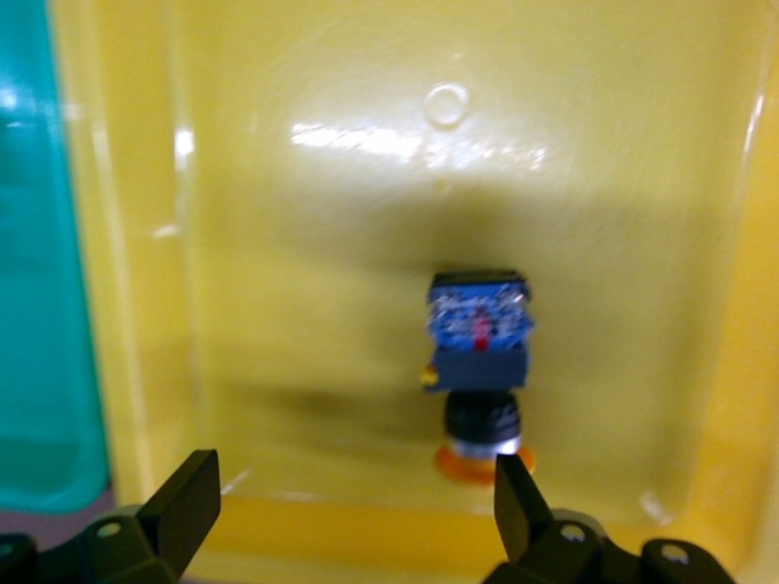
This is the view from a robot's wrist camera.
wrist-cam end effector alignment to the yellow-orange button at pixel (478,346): right by 4 cm, up by 4 cm
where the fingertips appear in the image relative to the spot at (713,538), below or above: above
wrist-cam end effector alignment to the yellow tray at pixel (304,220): left by 2 cm, up by 9 cm
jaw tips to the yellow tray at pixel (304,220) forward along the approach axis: 3 cm
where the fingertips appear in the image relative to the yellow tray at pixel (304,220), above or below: below
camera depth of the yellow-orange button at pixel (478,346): 16 cm
